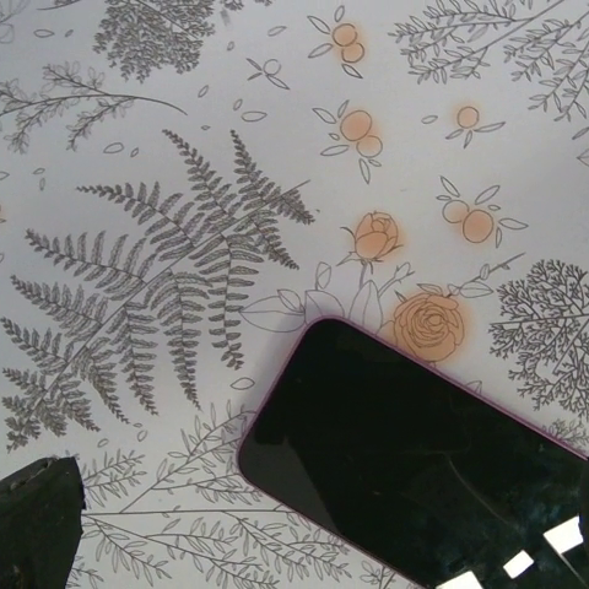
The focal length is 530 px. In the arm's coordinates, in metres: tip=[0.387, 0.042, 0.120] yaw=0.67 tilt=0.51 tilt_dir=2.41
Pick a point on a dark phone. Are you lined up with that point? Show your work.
Dark phone: at (378, 448)
Spot straight below the gripper: (353, 403)
Error right in the image ≈ 0.008 m
Error up in the image ≈ -0.017 m
Image right, in the arm's axes = (cos(yaw), sin(yaw)) = (cos(0.67), sin(0.67)) = (0.784, 0.621)
Image up, in the arm's axes = (-sin(yaw), cos(yaw)) = (-0.621, 0.784)
Move = error right · image right + error up · image up = 0.008 · (0.784, 0.621) + (-0.017) · (-0.621, 0.784) = (0.017, -0.008) m
New position = tip + move = (0.387, 0.042) + (0.017, -0.008) = (0.404, 0.034) m
Length of the move = √(0.017² + (-0.008)²) = 0.019 m
Lined up (within 0.02 m)? 0.019 < 0.02, so yes
